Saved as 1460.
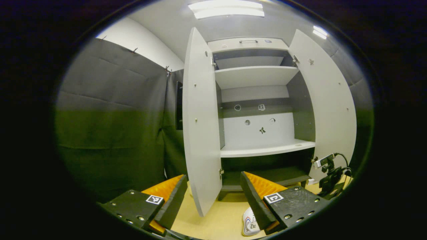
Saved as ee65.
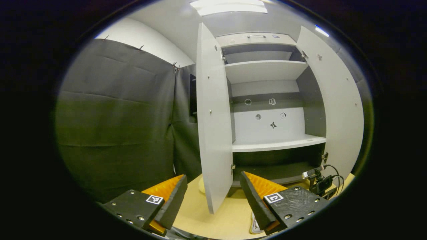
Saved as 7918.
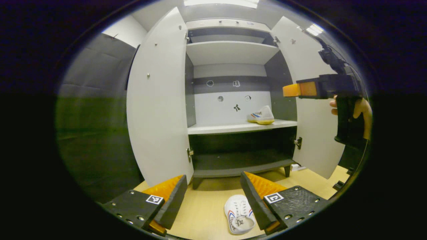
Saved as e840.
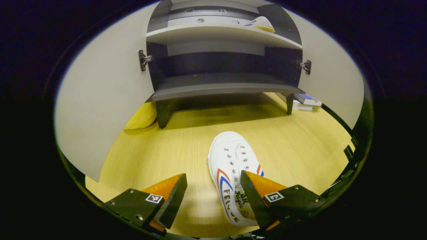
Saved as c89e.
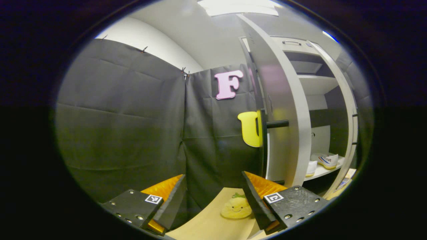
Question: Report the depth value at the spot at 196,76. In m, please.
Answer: 1.219 m

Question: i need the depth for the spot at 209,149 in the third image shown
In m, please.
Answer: 0.629 m

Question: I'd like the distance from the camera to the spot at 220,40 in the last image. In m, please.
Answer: 1.760 m

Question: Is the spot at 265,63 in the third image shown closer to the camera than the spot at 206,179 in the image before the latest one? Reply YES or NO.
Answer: NO

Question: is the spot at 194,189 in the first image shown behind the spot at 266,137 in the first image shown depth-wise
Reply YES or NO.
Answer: NO

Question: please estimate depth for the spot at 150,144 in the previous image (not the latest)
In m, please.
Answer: 0.253 m

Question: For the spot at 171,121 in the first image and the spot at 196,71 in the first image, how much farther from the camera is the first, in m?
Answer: 0.669 m

